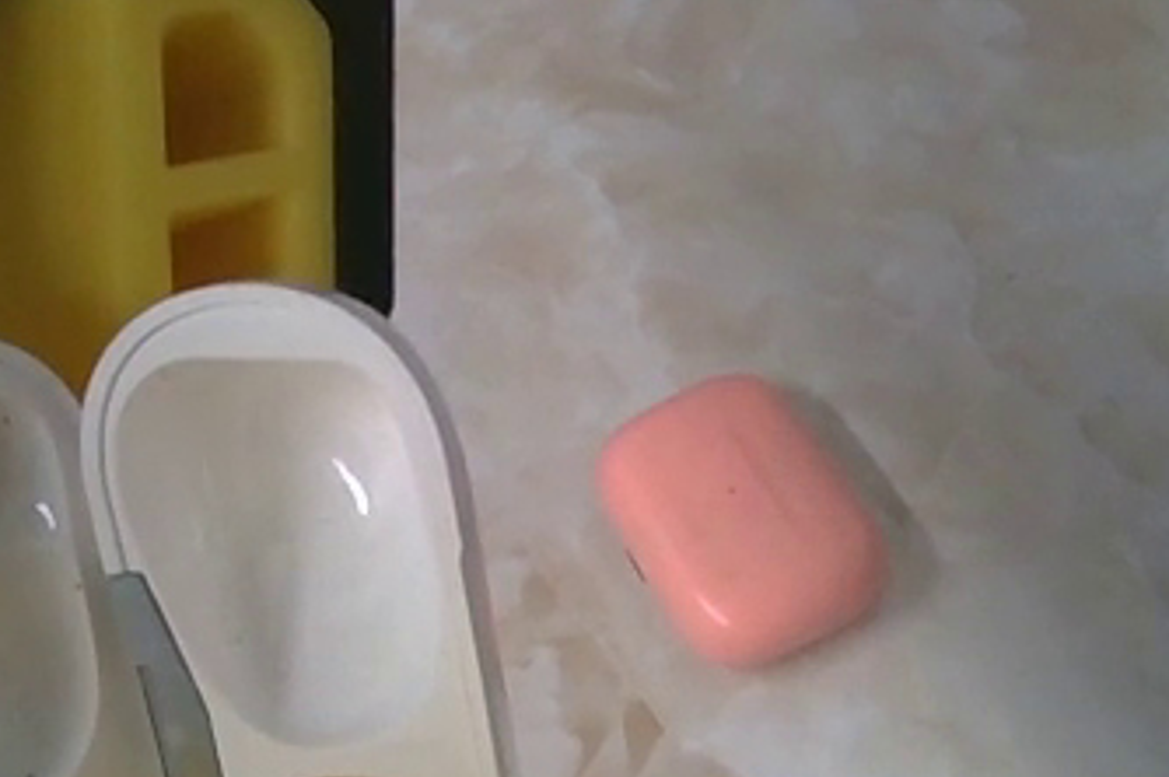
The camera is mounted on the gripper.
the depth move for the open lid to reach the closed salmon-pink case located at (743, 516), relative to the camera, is farther
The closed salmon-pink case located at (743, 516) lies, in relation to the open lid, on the right side of it in the image.
